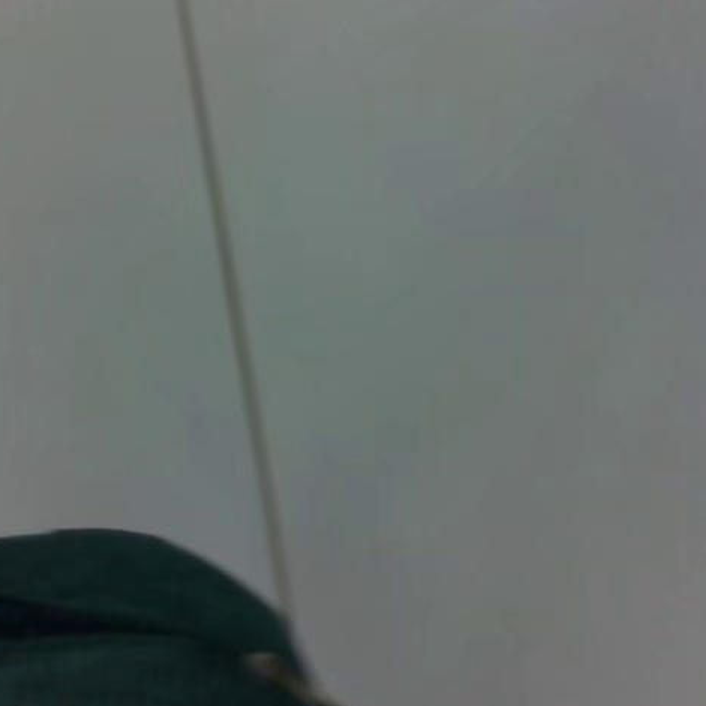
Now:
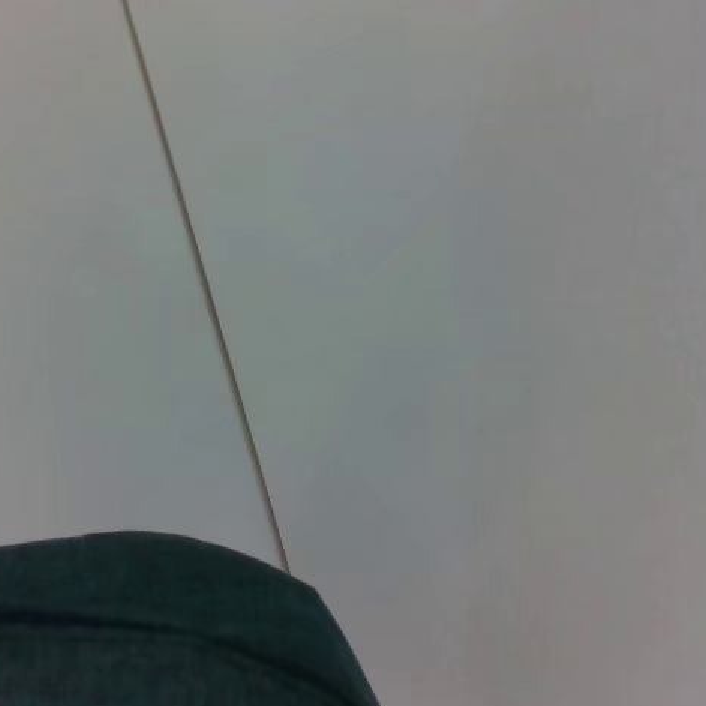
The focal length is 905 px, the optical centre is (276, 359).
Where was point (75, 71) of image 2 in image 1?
[131, 22]
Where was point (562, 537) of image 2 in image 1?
[601, 593]
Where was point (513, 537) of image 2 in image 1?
[545, 586]
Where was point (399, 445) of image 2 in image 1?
[432, 470]
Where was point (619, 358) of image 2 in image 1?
[692, 407]
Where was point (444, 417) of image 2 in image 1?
[486, 446]
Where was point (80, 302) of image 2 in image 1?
[102, 271]
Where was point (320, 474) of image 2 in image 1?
[339, 490]
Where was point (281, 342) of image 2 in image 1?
[316, 342]
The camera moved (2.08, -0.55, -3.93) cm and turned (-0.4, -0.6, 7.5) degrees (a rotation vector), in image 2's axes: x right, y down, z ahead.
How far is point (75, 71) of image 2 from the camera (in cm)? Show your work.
In image 1: (131, 22)
Lens distortion: small
Without the rotation = (131, 22) rotated by (0.4, 0.6, -7.5) degrees = (97, 37)
Parallax in y = 37 - 71 = -34 px
Pixels from centre = 37 - 359 = -322 px
Depth = (focal length · move down - pixels from centre · move ahead) / parallax = (905 · (-0.55) - (-322) · (-3.93)) / (-34) = (-497.75 - 1265.46) / (-34) = -1763.21 / (-34) = 51.9 cm
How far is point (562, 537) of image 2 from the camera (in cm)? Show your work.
In image 1: (601, 593)
Lens distortion: small
Without the rotation = (601, 593) rotated by (0.4, 0.6, -7.5) degrees = (639, 542)
Parallax in x = 639 - 562 = 77 px
Pixels from centre = 639 - 276 = 363 px
Depth = (focal length · move right - pixels from centre · move ahead) / parallax = (905 · 2.08 - 363 · (-3.93)) / 77 = (1882.4 - (-1426.59)) / 77 = 3308.99 / 77 = 43.0 cm
